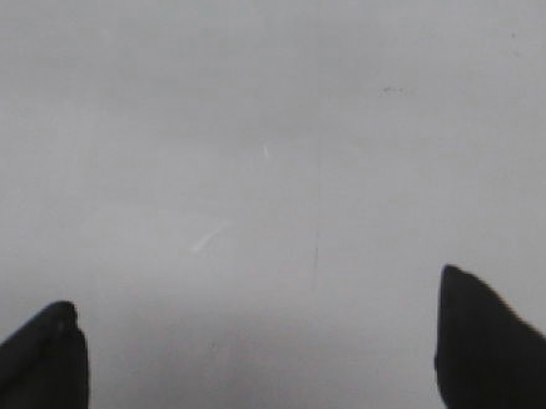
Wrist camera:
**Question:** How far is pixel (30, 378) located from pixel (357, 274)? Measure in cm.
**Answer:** 24.7 cm

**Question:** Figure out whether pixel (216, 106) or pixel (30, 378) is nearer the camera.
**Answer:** pixel (30, 378)

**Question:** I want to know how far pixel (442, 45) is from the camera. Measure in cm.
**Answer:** 26.5 cm

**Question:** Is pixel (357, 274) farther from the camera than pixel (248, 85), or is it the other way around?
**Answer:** pixel (357, 274)

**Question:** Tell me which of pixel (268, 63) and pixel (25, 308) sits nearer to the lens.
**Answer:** pixel (268, 63)

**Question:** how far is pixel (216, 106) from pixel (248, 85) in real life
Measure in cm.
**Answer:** 1.9 cm

